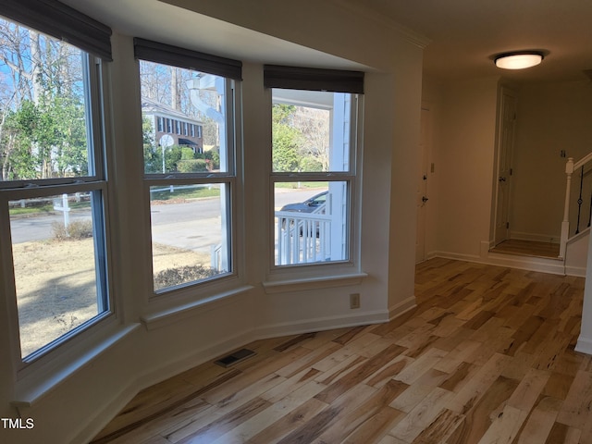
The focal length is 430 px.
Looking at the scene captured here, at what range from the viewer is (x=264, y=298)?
3230 mm

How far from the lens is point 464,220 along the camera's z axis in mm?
5777

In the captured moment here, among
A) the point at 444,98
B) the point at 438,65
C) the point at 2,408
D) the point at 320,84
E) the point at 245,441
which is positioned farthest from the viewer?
the point at 444,98

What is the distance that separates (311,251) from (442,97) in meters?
3.50

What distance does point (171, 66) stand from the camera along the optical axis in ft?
8.43

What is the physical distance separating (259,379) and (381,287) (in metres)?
1.41

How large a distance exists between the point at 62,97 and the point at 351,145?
6.80 ft

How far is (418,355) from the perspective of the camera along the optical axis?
9.85ft

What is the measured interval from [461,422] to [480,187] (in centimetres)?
400

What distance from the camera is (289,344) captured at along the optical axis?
10.3 ft

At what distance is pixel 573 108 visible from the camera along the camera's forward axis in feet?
18.9

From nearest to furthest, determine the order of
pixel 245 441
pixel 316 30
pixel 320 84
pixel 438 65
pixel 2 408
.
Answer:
pixel 2 408
pixel 245 441
pixel 316 30
pixel 320 84
pixel 438 65

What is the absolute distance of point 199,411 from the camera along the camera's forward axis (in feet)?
7.55

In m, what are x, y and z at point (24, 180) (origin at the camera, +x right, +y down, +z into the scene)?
(-1.14, -0.17, 1.79)

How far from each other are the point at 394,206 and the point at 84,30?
2.50m

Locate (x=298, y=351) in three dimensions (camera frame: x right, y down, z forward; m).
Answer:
(0.02, 0.92, 3.05)

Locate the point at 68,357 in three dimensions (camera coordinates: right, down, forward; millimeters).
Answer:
(-1069, 638, 2008)

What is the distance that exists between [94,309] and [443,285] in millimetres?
3666

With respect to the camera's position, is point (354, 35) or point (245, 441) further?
point (354, 35)

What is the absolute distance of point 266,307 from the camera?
10.7ft

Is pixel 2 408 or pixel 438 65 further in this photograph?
pixel 438 65

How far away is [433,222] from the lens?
5945 millimetres

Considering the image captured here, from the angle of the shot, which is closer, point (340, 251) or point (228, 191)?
point (228, 191)
